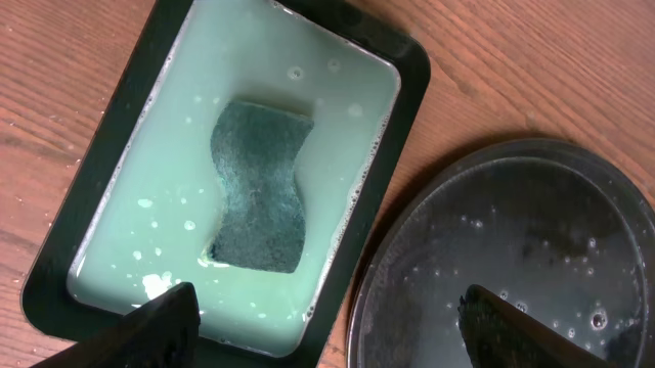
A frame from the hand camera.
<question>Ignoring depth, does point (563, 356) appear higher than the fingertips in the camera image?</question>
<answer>nope</answer>
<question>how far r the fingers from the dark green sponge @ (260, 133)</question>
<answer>roughly 15.5 cm</answer>
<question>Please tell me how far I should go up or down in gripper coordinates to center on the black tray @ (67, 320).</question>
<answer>down 9.8 cm</answer>
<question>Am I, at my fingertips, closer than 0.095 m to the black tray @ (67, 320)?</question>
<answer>nope</answer>
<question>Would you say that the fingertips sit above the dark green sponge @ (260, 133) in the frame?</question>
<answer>nope</answer>
